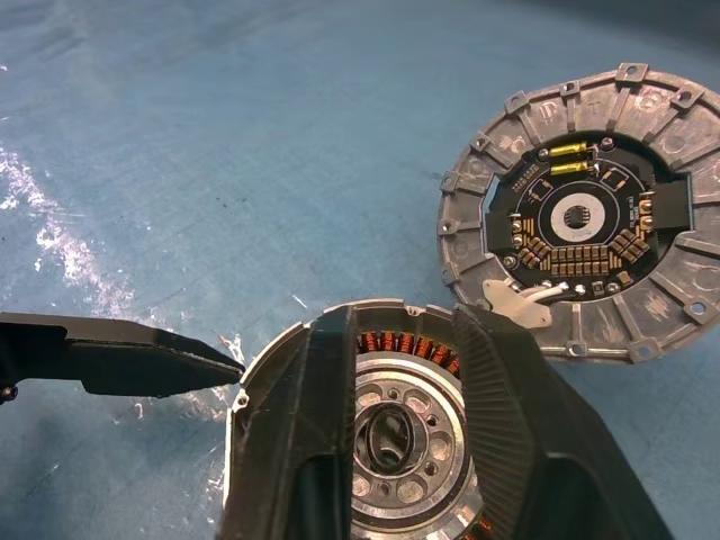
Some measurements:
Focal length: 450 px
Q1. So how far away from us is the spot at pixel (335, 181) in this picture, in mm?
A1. About 249 mm.

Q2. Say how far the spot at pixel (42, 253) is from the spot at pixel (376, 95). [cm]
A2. About 22.6 cm.

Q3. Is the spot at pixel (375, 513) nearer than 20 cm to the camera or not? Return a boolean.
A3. True

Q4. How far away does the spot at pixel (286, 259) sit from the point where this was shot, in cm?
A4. About 21.1 cm.

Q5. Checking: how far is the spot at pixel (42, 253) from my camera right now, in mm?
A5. About 216 mm.

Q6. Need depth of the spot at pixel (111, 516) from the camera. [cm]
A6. About 13.9 cm.

